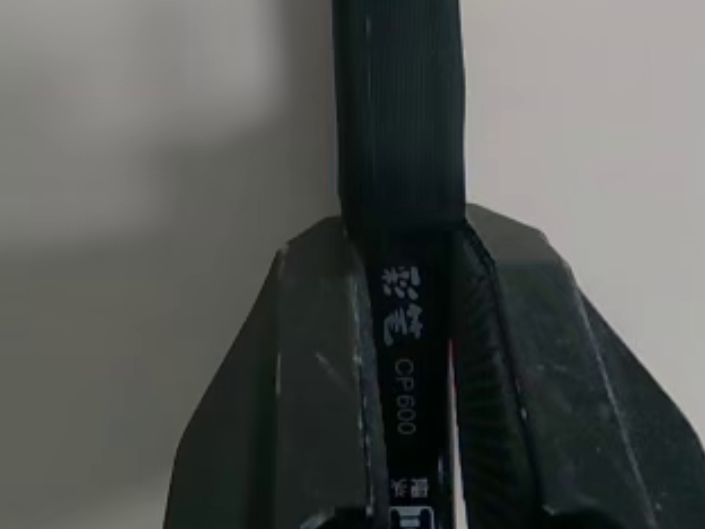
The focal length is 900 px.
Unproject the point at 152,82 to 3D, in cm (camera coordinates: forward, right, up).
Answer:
(10.2, -2.3, 2.1)

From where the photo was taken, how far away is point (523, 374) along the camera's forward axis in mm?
70

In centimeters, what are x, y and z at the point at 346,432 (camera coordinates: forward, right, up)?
(6.6, 0.0, -1.2)

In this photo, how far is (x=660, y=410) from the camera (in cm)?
6.9

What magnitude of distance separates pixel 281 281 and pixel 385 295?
1.4 cm

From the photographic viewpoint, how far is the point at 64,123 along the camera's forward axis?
0.332 feet

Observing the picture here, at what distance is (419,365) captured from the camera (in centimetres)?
9.2

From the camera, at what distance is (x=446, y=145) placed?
0.09 meters

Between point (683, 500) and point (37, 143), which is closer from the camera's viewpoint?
point (683, 500)

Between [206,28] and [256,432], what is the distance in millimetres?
53

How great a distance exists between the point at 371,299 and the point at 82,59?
44 millimetres

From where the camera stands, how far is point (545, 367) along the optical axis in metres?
0.07

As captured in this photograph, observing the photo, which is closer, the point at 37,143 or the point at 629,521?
the point at 629,521

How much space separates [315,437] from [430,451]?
0.03 metres

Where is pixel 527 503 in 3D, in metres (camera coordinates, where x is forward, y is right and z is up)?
(0.064, 0.012, -0.016)

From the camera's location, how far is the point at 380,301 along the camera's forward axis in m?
0.09

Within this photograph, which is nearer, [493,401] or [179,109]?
[493,401]

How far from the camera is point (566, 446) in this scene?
0.07m

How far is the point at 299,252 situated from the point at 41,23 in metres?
0.04

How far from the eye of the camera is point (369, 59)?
0.286 ft

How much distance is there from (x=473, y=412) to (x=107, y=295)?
0.05 m
